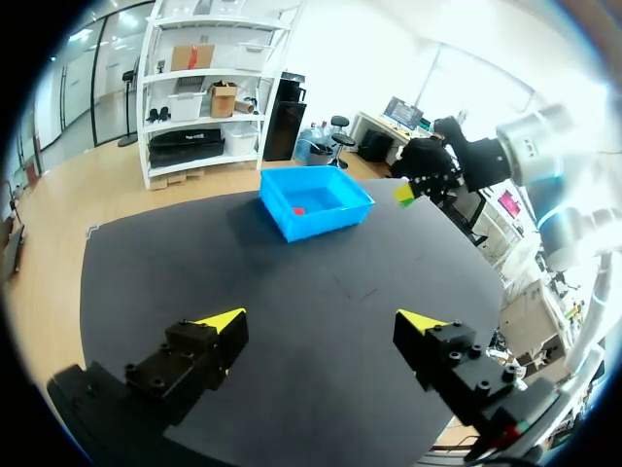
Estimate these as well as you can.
[request] Estimate the extra distance from the camera to the spot at (326, 118) compared with the spot at (395, 308).
[reply] The camera's distance to the spot at (326, 118) is greater than its distance to the spot at (395, 308) by 193.8 centimetres.
[request] Estimate the distance from the camera to the spot at (430, 270).
[reply] In this image, the depth of the spot at (430, 270) is roughly 47.7 centimetres.
[request] Which is the more faraway one, the box at pixel (316, 201) or the spot at (217, 263)?
[reply] Measured from the camera, the farther of the box at pixel (316, 201) and the spot at (217, 263) is the box at pixel (316, 201).
